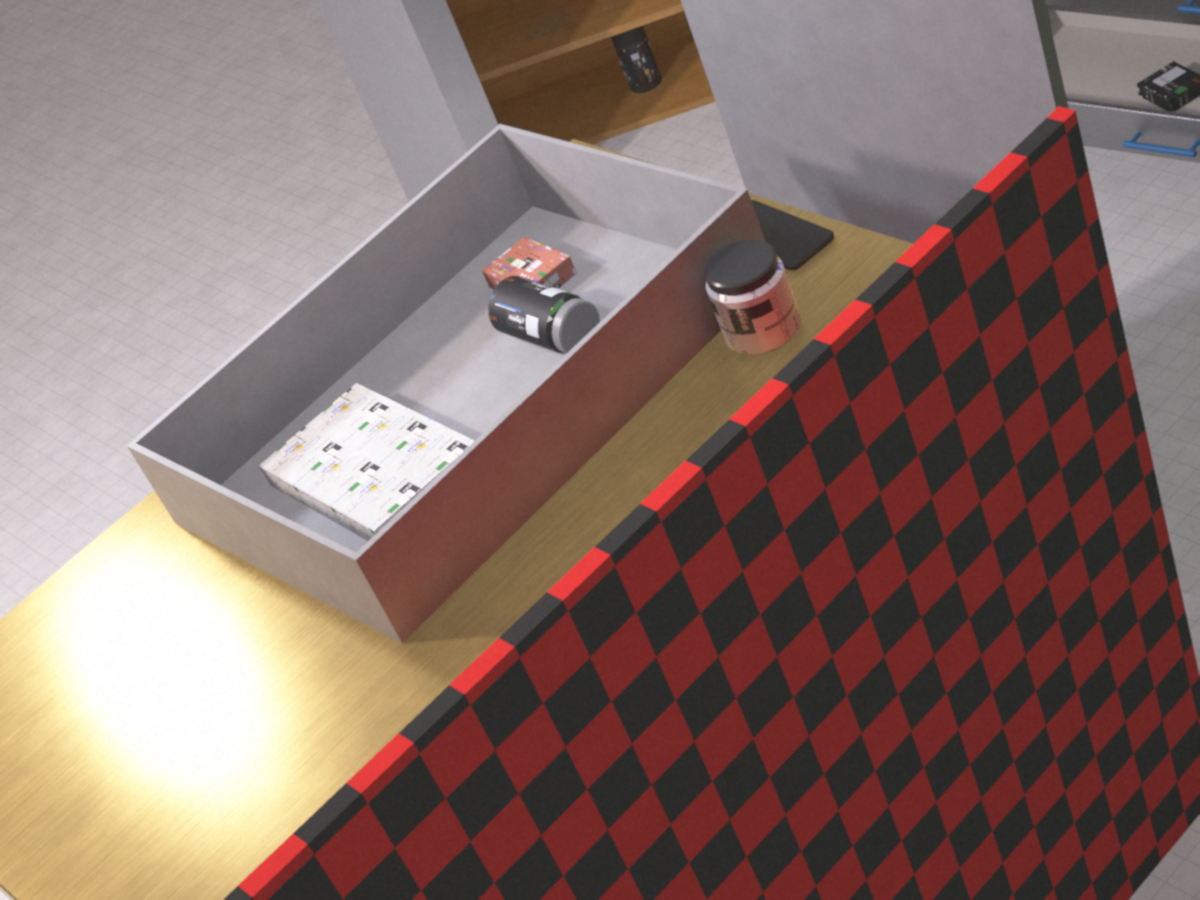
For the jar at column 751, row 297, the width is 0.08 m.
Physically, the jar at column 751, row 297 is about 0.12 m in length.
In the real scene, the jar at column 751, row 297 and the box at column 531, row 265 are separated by 0.36 m, point to point.
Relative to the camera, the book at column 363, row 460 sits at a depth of 2.33 m.
